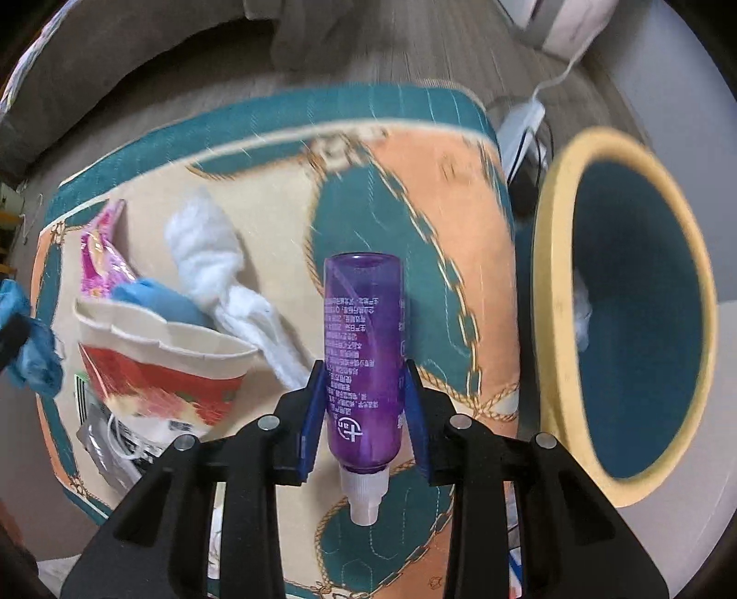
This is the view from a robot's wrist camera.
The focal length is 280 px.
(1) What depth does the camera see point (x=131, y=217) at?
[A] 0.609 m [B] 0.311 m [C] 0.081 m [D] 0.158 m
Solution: D
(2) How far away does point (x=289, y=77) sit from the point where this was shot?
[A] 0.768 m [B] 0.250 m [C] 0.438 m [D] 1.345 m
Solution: C
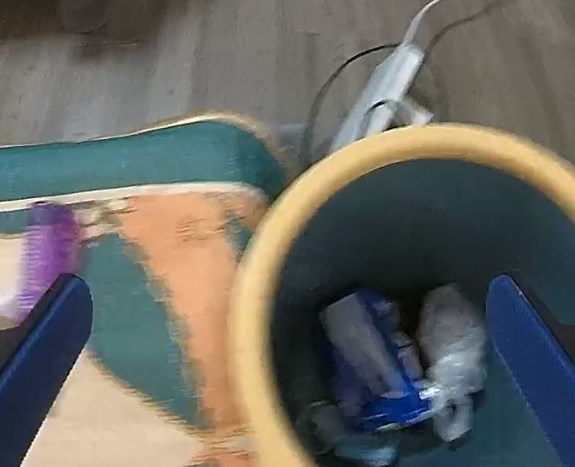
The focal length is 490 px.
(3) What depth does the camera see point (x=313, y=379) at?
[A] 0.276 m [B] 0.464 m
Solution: B
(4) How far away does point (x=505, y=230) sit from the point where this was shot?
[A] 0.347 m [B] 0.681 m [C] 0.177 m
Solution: A
